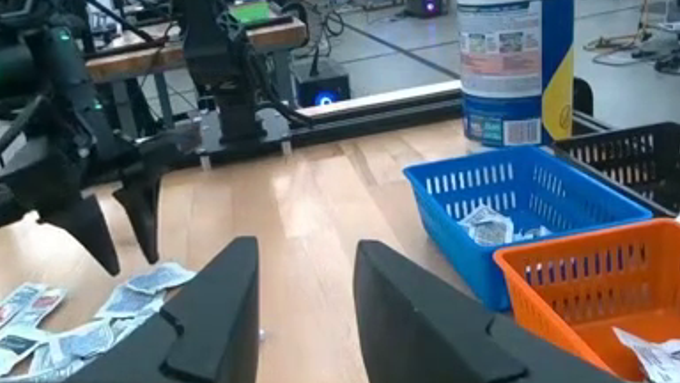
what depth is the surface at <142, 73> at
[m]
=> 1.570 m.
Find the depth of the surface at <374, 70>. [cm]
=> 336.4 cm.
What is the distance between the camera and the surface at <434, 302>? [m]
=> 0.080 m.
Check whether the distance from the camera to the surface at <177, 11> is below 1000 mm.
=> Yes.
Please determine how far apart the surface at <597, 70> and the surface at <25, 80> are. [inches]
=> 136.3 in.
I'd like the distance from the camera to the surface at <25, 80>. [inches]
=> 14.9 in.
